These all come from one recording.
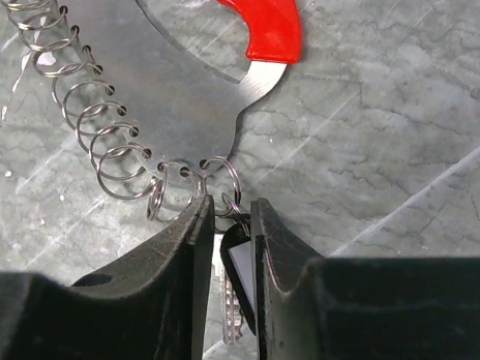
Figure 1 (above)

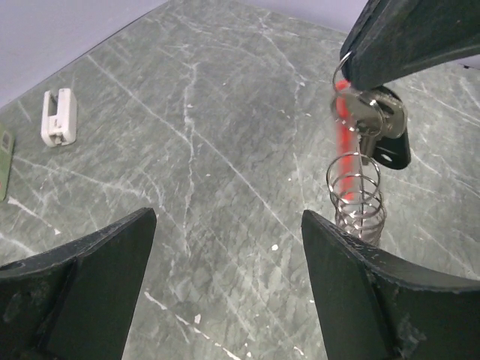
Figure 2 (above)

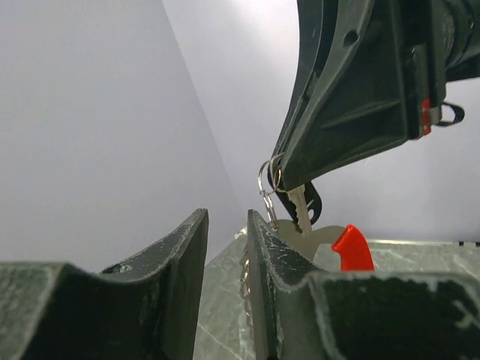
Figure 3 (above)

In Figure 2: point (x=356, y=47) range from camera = 9.3 centimetres.
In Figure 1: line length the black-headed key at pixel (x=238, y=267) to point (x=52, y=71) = 11.4 centimetres.
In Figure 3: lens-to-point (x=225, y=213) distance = 100.7 centimetres.
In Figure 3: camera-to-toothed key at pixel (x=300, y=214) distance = 16.2 centimetres.
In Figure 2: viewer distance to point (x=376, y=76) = 9.4 centimetres.
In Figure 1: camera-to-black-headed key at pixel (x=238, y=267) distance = 15.7 centimetres.
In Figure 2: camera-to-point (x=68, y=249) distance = 9.2 centimetres.
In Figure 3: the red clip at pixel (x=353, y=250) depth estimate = 18.3 centimetres.
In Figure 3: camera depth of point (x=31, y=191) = 58.7 centimetres.
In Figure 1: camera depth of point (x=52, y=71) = 17.2 centimetres.
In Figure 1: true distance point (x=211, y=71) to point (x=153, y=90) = 2.5 centimetres.
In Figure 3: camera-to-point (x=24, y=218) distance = 57.7 centimetres.
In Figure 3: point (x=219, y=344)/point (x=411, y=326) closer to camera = Point (x=411, y=326).
